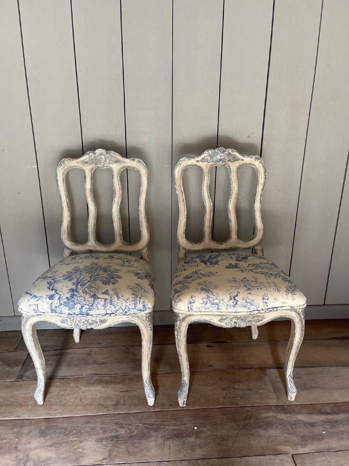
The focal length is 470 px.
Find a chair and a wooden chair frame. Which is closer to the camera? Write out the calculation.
Chair: at (230, 272), depth: about 170.8 cm
Wooden chair frame: at (231, 242), depth: about 190.9 cm
Comparison: 170.8 < 190.9
Answer: chair
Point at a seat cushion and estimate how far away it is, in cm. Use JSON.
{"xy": [92, 287], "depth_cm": 162.4}
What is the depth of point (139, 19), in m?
1.75
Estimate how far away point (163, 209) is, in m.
2.01
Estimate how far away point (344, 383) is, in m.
1.83
